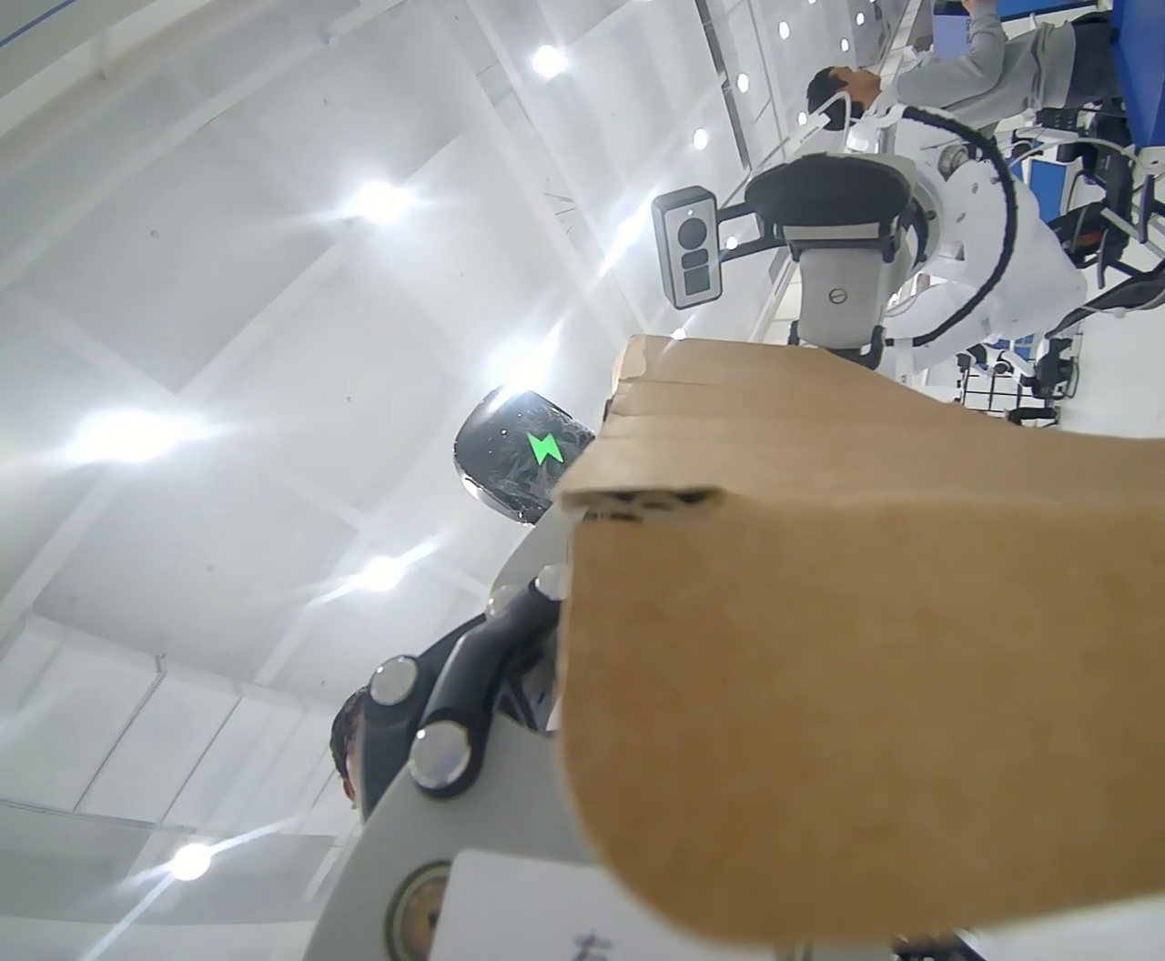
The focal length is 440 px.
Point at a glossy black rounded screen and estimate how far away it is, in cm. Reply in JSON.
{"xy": [491, 464], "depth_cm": 55.0}
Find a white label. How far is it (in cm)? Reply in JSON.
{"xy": [510, 910], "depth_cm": 4.3}
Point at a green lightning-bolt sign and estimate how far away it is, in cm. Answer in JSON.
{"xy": [543, 450], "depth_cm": 55.7}
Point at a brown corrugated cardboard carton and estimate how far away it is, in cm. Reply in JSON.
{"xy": [818, 653], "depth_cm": 5.1}
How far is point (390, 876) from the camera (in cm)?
4.8
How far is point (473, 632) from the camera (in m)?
0.079
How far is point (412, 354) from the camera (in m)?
3.583
